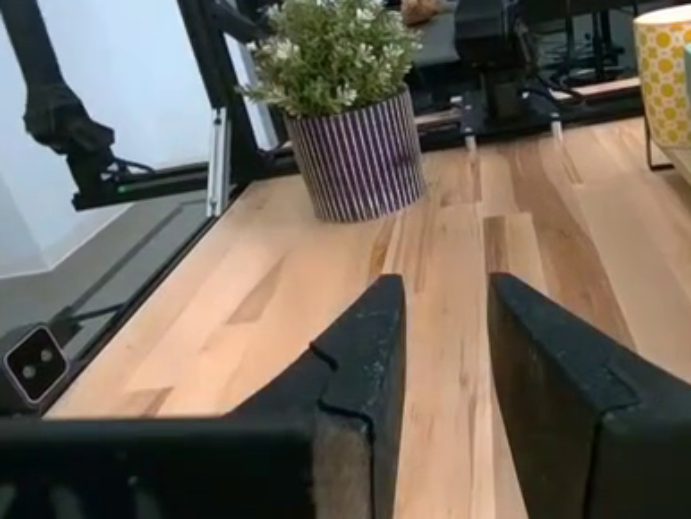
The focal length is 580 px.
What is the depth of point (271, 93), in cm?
56.3
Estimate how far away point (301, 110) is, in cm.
56.2
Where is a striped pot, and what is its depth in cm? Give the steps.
Position in the image: (355, 158)
Edge pixels: (301, 174), (419, 144)
Apparent size = √((419 - 301)² + (174 - 144)²) = 122 px
Physical size ≈ 12.7 cm
Distance = focal length × physical size / apparent size = 580 × 12.7 / 122 = 60.4 cm
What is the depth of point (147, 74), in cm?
282.7
